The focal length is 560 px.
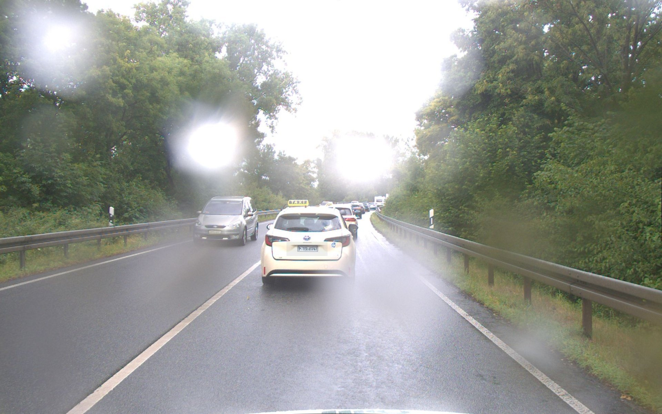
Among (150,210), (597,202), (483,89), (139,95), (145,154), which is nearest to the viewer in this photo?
(597,202)

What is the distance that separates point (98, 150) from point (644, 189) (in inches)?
912

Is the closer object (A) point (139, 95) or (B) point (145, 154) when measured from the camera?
(A) point (139, 95)

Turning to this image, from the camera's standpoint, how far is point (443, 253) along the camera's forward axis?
17191 mm

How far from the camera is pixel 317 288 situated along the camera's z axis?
32.4 feet

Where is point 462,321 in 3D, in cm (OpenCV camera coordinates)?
(169, 150, 747)

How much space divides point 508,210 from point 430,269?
304 cm

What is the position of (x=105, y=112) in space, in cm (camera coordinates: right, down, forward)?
(-927, -350, 2236)

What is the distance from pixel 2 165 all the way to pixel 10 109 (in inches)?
83.3

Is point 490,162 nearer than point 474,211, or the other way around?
point 474,211

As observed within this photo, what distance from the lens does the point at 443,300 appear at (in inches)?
357

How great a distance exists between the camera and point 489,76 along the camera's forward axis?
2006cm

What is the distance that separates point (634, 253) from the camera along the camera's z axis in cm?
862

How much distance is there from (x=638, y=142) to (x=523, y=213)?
210 inches

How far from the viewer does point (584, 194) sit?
1013 centimetres

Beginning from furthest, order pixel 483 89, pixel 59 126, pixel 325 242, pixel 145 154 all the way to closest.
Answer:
pixel 145 154 → pixel 59 126 → pixel 483 89 → pixel 325 242

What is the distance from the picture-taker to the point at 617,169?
31.9ft

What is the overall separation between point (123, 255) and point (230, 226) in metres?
4.87

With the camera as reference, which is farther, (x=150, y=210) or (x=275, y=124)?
(x=275, y=124)

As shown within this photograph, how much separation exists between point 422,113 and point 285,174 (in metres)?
53.4

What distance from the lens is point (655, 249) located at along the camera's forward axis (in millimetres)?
8385

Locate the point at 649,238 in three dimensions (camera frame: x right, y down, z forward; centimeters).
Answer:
(453, 48, 807)

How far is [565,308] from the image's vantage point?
856cm
